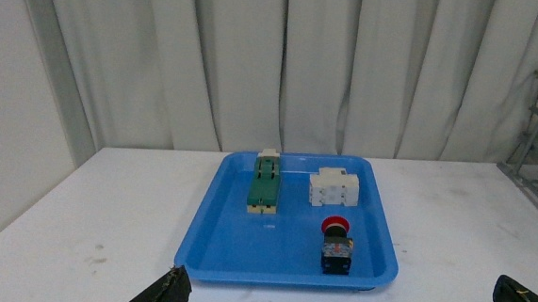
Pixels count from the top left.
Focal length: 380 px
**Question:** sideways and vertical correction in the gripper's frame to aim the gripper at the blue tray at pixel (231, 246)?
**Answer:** left 10.4 cm, down 25.1 cm

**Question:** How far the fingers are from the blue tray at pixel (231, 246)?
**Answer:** 42.8 cm

